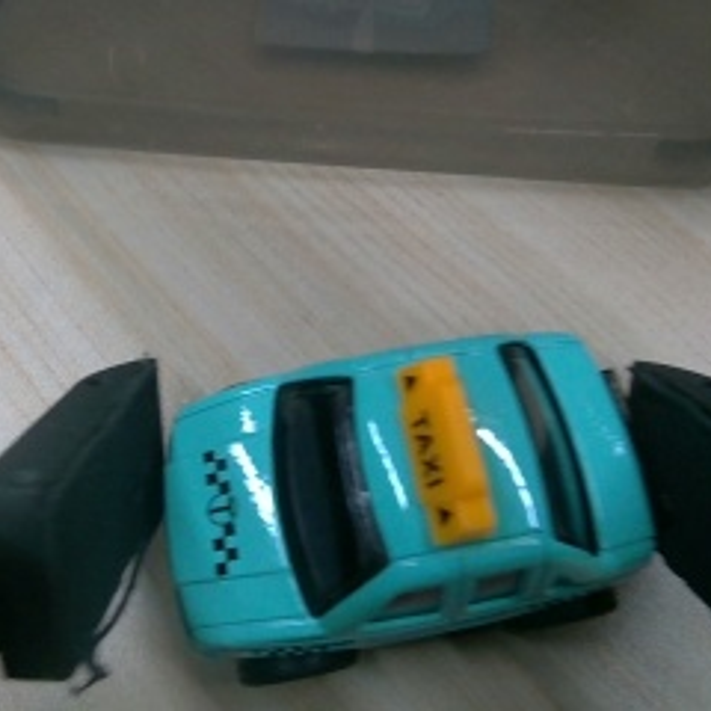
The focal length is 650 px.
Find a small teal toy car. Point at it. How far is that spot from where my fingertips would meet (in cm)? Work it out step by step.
Where the fingertips would meet: pixel (387, 392), depth ≈ 11.2 cm
Small teal toy car: pixel (410, 496), depth ≈ 7.3 cm
Ahead = object depth - fingertip depth = 7.3 - 11.2 = -3.9 cm
Right of the fingertips ≈ 0.0 cm
Down from the fingertips ≈ 0.9 cm
Straight-line distance = √(ahead² + right² + down²) = √((-3.9)² + 0.0² + 0.9²) = 4.0 cm
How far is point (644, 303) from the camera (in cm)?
11.9
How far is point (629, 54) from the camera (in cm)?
14.2
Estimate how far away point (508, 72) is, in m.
0.140
